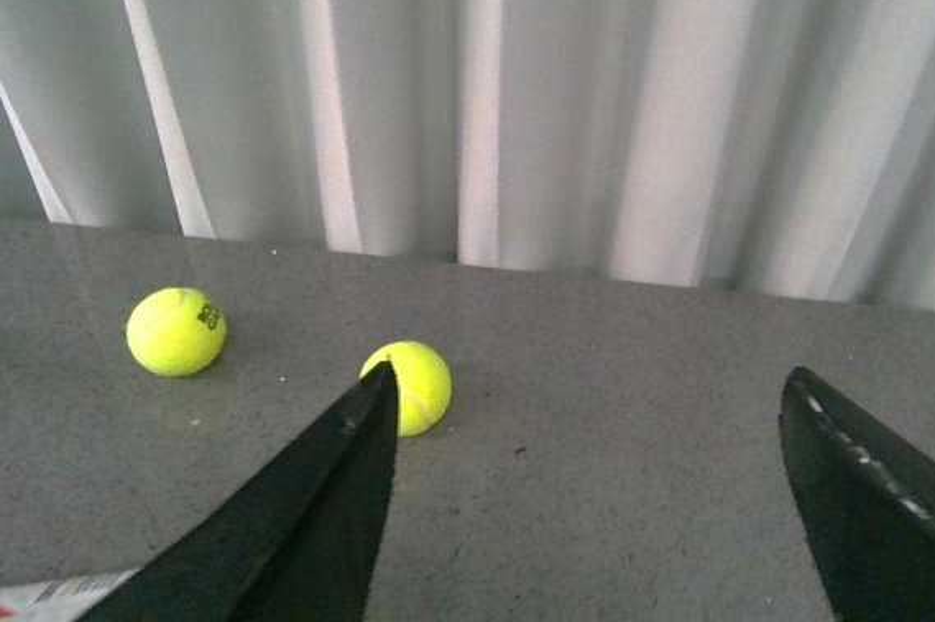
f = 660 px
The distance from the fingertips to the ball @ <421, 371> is 0.379 metres.
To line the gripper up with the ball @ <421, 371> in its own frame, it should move 0.083 metres left and 0.246 metres down.
